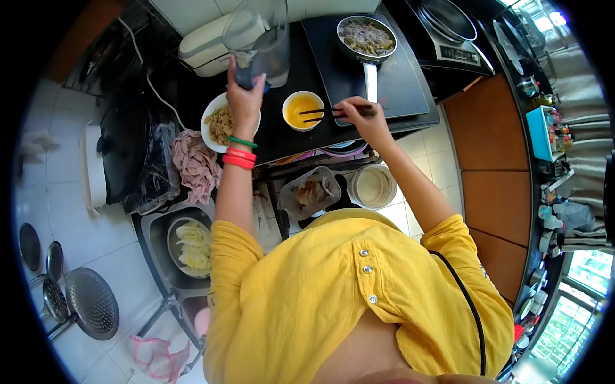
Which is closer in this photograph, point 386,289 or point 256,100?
point 386,289

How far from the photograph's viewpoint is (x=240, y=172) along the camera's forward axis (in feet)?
1.069

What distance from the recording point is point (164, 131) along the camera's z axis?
43.1cm

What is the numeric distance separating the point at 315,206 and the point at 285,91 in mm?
748

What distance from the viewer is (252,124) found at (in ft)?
1.082

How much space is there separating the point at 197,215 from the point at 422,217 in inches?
26.99

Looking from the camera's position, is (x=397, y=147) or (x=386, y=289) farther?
(x=397, y=147)

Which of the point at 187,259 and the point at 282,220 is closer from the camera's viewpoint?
the point at 187,259

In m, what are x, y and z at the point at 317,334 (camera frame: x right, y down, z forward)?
(-0.001, 0.133, 0.160)

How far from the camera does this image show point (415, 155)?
55.44 inches

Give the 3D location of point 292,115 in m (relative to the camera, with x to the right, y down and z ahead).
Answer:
(-0.066, -0.213, 0.470)

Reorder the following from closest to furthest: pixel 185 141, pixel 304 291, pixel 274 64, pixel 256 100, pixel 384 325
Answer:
pixel 384 325, pixel 304 291, pixel 256 100, pixel 274 64, pixel 185 141

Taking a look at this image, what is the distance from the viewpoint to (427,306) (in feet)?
0.544

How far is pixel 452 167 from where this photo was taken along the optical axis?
1387 mm

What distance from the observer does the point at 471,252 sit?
0.811 feet

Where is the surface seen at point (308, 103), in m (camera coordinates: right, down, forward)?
(-0.024, -0.243, 0.461)

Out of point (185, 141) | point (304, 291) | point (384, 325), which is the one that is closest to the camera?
point (384, 325)

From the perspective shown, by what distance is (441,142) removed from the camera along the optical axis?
1.364 m

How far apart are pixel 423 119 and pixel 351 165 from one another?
0.790 m

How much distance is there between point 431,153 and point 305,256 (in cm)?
155.1

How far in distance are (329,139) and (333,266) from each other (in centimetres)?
39.4

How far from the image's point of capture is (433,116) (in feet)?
1.717

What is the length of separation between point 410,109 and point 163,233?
3.173 ft
